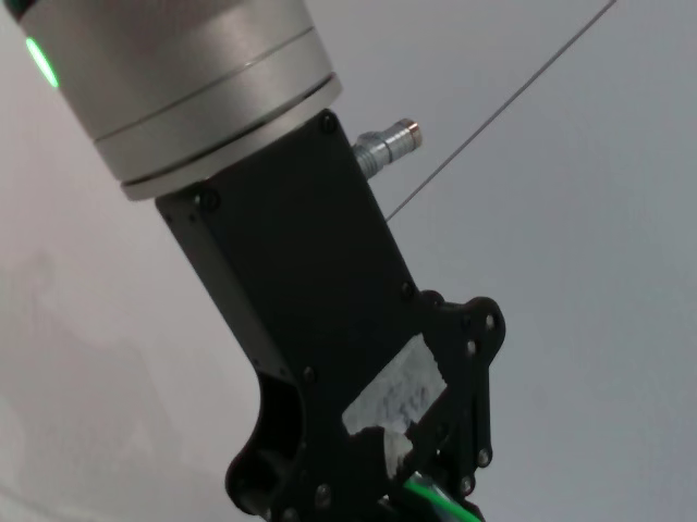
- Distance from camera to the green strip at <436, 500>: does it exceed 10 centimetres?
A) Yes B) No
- A
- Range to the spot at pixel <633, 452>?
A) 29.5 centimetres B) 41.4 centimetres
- B
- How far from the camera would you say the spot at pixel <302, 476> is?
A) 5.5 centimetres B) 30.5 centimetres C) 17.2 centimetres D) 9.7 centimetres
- C
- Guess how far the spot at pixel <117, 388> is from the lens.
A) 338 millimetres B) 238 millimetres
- A
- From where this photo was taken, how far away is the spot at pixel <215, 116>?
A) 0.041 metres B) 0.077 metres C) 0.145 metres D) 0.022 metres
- C
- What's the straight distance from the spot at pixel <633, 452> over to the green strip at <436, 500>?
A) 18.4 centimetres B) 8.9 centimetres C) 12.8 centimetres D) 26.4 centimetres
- D
